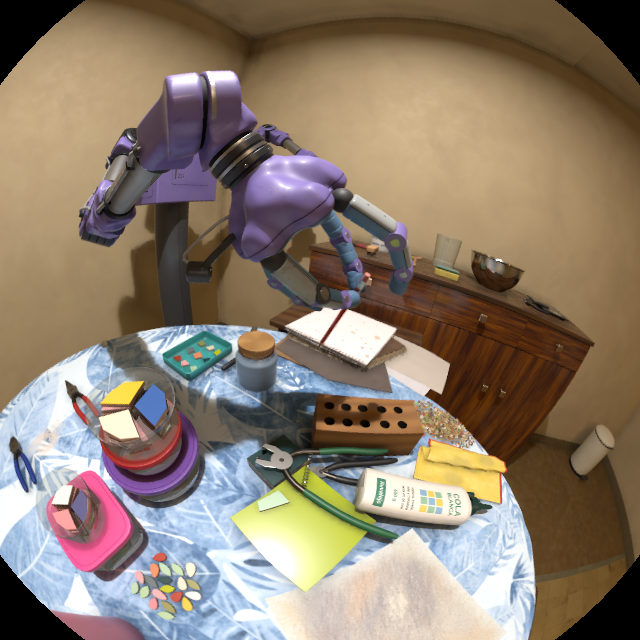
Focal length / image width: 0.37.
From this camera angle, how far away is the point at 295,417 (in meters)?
0.420

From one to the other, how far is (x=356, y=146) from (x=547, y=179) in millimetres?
1074

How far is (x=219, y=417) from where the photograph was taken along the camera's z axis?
0.386m

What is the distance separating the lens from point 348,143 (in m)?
1.070

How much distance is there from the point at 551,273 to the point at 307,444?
1431mm

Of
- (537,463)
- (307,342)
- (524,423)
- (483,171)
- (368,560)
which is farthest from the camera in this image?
(537,463)

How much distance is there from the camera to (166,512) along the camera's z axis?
0.672 ft

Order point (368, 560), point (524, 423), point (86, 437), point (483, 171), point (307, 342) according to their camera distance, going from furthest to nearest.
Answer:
point (483, 171)
point (524, 423)
point (307, 342)
point (86, 437)
point (368, 560)

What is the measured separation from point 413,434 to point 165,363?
1.745ft

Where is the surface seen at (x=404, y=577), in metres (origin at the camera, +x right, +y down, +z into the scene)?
(0.110, 0.335, 0.165)

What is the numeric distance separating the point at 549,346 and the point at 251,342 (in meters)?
1.027

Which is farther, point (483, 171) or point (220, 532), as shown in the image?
point (483, 171)

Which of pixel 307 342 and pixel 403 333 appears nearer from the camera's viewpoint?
pixel 307 342

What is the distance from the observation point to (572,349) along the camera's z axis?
0.561 meters

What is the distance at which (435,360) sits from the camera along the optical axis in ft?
2.186

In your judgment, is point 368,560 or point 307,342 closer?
point 368,560

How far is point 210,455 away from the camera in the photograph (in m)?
0.313

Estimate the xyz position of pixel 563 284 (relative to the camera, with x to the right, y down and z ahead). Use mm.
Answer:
(1343, -196, 818)

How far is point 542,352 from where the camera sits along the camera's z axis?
63.4 cm

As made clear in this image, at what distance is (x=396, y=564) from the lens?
0.185m

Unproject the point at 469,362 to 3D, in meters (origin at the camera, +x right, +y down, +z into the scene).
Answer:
(0.578, 0.164, 0.791)

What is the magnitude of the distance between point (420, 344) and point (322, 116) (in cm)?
135.0

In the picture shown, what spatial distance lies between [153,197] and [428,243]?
4.071 ft
